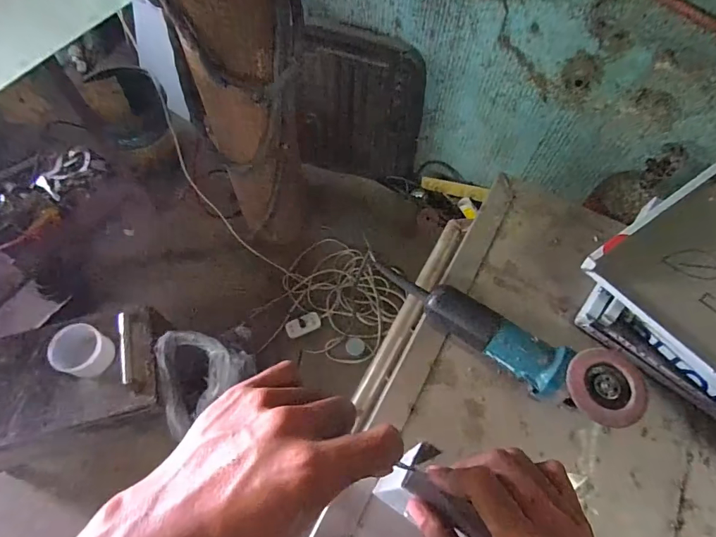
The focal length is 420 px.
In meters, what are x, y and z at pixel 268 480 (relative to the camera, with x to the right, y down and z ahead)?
(-0.043, 0.102, 0.203)

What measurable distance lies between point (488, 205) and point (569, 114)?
2.038ft

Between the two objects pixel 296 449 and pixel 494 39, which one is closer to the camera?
pixel 296 449

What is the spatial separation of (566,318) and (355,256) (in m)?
0.993

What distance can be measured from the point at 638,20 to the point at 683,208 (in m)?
0.540

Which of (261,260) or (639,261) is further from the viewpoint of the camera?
(261,260)

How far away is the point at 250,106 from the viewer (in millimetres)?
1012

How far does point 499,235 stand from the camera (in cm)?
71.5

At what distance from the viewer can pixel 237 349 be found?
4.176 feet

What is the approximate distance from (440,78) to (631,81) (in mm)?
519

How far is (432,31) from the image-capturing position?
1.194 metres

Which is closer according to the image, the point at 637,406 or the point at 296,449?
the point at 296,449

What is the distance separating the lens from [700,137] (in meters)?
0.990

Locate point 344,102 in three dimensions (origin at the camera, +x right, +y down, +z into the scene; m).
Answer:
(-0.049, -0.590, 1.491)

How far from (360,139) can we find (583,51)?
79.1 centimetres

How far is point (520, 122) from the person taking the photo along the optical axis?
125.1 cm

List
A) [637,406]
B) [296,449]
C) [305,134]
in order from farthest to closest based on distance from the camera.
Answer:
[305,134]
[637,406]
[296,449]

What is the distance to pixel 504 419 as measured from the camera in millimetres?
585

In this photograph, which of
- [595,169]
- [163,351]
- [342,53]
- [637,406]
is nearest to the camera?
[637,406]

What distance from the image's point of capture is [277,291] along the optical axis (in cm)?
147.2

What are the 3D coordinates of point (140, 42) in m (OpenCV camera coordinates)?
(-0.892, -0.926, 1.721)

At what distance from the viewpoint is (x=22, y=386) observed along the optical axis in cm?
102.5

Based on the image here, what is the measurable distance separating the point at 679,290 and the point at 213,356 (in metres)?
1.005
